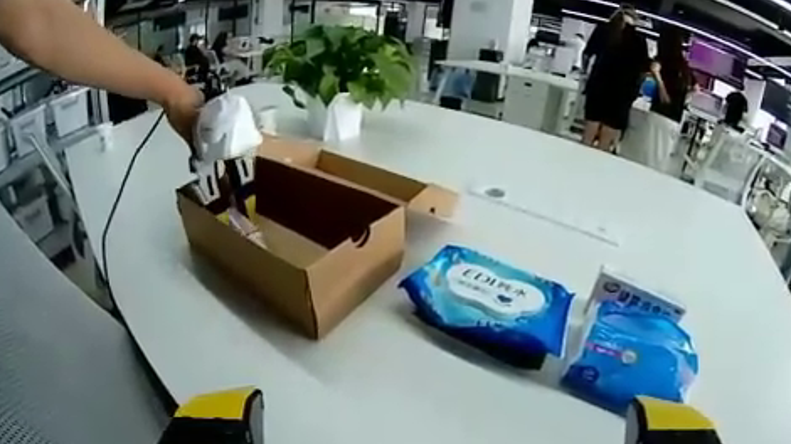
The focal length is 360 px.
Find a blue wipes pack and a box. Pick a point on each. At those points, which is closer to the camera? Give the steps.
Blue wipes pack: pixel (510, 311), depth ≈ 33.6 cm
Box: pixel (332, 231), depth ≈ 47.2 cm
Comparison: 33.6 < 47.2
Closer: blue wipes pack
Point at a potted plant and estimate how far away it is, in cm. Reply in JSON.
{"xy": [339, 71], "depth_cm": 73.6}
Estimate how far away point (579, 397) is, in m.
0.303
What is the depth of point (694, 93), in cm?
250.1
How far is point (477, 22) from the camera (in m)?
4.790
